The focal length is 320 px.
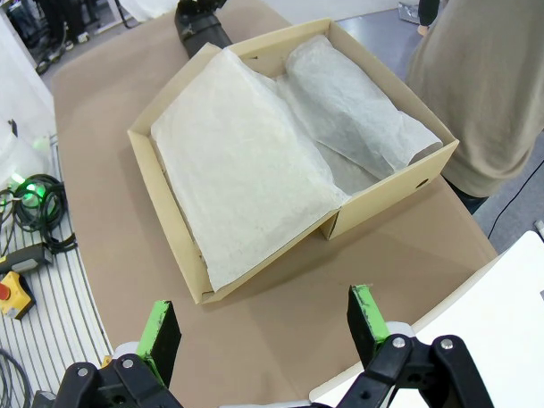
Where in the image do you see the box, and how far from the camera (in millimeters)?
(163,207), 459 millimeters

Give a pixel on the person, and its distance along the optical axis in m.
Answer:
(489, 81), 0.425 m

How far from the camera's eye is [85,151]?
55.9 centimetres

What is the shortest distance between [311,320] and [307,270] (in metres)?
0.070

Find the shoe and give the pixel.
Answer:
(200, 29)

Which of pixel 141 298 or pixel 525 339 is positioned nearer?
pixel 525 339

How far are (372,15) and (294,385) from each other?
272.4cm

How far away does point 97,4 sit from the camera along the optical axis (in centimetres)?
241.7

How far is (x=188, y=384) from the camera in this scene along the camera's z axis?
14.83 inches

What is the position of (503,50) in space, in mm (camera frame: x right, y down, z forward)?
(364, -244, 373)

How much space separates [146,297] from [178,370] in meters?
0.115

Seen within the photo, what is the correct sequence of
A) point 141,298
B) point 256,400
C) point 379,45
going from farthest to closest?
point 379,45 → point 141,298 → point 256,400

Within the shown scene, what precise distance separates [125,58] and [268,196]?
573mm

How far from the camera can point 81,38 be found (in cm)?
224.3

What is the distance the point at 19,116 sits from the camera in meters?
0.963

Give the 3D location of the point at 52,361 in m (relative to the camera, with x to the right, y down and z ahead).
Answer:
(-0.455, 0.323, 0.501)

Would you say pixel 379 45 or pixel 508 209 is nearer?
pixel 508 209

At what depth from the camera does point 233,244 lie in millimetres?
427

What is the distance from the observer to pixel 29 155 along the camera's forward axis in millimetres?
633

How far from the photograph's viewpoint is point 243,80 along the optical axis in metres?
0.447
